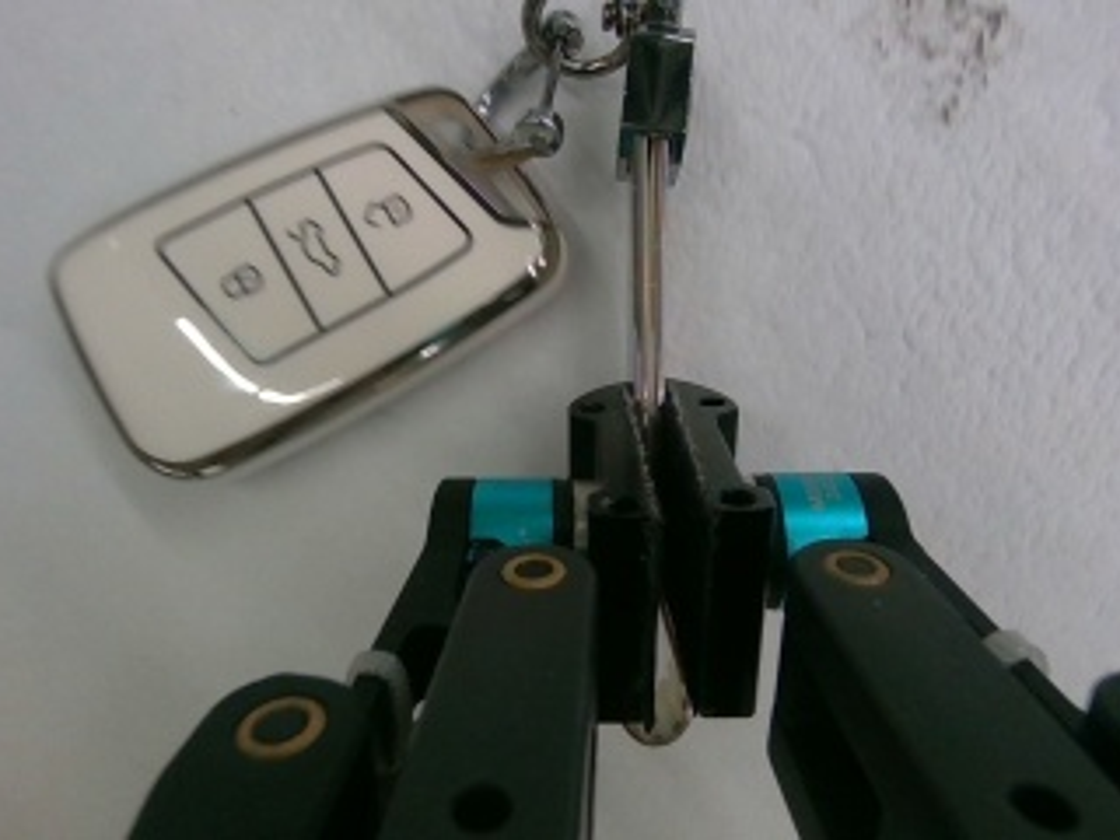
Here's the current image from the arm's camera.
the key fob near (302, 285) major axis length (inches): 3
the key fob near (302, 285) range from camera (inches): 4
